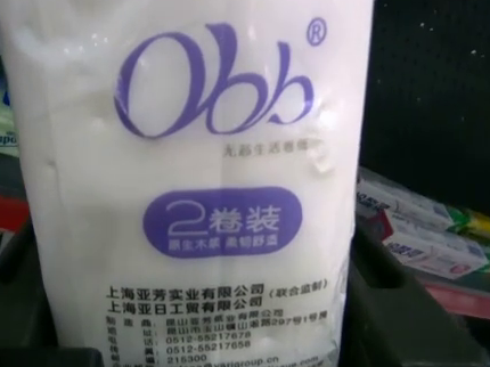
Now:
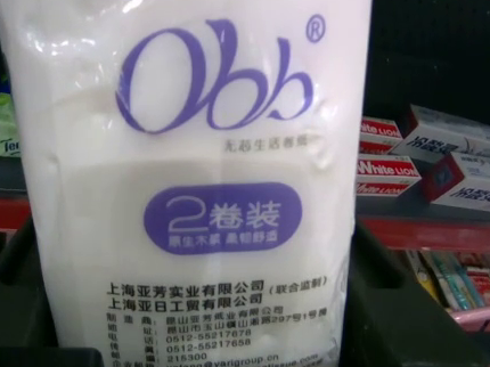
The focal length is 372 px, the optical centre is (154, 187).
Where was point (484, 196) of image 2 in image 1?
[407, 252]
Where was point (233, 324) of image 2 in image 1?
moved
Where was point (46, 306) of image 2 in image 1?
on the gripper
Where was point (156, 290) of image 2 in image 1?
moved
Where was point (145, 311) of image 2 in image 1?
moved
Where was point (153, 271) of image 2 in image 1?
moved
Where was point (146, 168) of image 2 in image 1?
moved
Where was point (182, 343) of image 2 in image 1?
moved
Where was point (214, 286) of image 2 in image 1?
moved
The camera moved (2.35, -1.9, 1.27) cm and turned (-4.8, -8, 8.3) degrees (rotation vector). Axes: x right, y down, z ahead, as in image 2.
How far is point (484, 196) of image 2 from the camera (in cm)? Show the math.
Match in image 1: (407, 252)
Lens distortion: small
Corrected for the turn = (407, 252) rotated by (4.8, 8, -8.3) degrees = (495, 181)
Disparity in y = 181 - 196 = -15 px
Pixels from centre = 181 - 187 = -6 px
Depth = (focal length * move down - pixels from centre * move ahead) / disparity = (372 * (-1.9) - (-6) * 1.27) / (-15) = (-706.8 - (-7.62)) / (-15) = -699.18 / (-15) = 46.6 cm
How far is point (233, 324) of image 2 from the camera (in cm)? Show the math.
Match in image 1: it moved, so can't triangulate
Depth ≈ 7.2 cm
